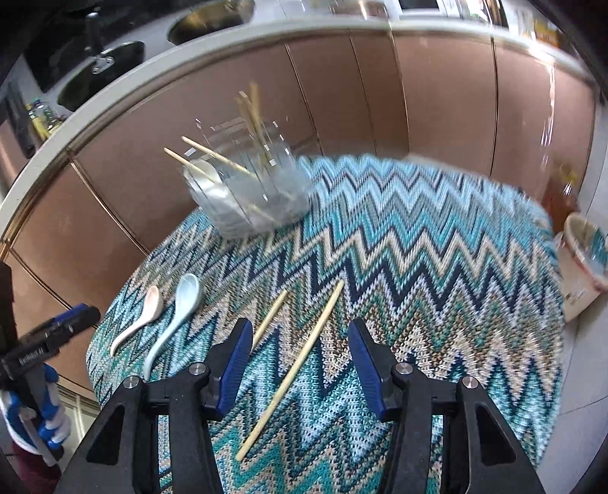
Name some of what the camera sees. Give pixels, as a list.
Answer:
- clear holder (247, 197)

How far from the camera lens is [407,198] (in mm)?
277

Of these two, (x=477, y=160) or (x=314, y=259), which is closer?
(x=314, y=259)

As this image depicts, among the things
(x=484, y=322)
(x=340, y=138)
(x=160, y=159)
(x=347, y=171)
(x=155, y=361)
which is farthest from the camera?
(x=340, y=138)

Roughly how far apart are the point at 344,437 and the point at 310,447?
0.027 metres

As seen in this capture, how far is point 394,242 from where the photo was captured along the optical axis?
239 millimetres

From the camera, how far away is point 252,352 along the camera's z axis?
207mm

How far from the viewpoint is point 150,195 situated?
408mm

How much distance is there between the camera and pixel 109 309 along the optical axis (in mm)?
321

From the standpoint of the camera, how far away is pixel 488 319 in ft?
0.494

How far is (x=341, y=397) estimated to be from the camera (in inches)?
6.26

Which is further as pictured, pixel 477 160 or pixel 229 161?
pixel 477 160

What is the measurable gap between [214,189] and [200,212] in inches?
7.12

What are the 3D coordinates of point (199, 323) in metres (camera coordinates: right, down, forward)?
(-0.117, 0.069, 0.248)

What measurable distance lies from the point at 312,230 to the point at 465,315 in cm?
20.0

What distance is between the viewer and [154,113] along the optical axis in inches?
12.86

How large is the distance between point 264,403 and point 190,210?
461mm

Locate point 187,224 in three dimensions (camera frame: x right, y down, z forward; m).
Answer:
(-0.214, -0.075, 0.401)
